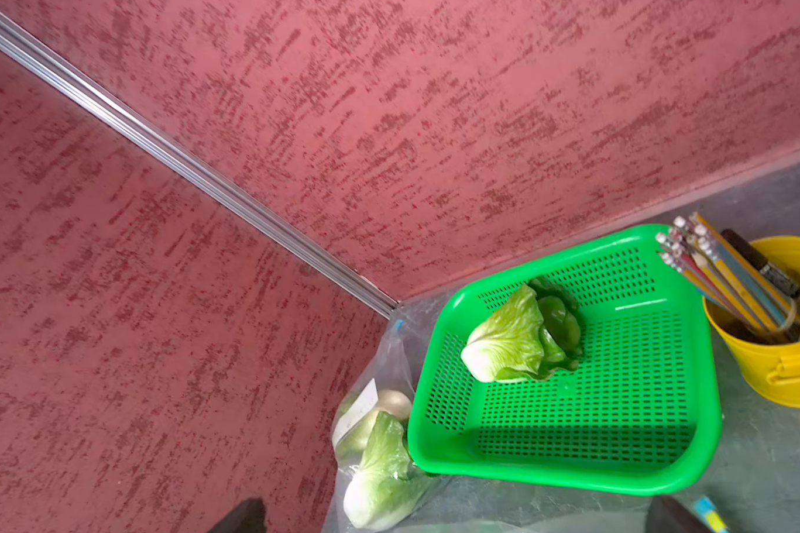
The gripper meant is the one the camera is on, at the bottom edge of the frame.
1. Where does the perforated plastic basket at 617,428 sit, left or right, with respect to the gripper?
right
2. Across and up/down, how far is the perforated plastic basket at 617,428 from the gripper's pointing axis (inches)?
right: 7.4 and down: 9.2
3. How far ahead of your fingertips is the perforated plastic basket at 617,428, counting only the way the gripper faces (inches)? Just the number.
11.0
